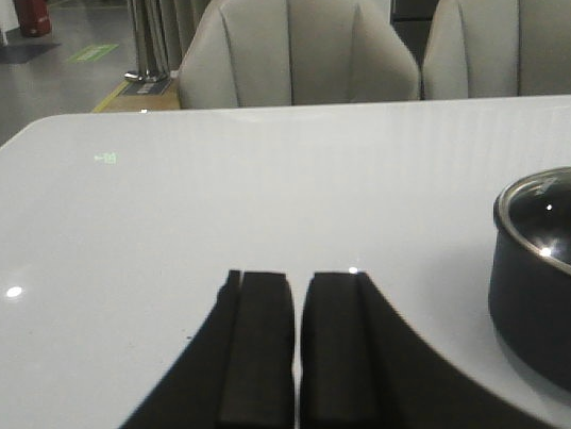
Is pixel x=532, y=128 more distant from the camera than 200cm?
No.
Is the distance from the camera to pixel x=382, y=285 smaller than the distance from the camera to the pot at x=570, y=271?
No.
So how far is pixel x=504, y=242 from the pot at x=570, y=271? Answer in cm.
Around 4.8cm.
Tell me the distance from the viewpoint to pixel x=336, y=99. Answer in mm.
1126mm, roughly.
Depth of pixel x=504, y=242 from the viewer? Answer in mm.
The camera is 333mm from pixel x=504, y=242.
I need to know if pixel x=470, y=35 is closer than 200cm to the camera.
Yes.
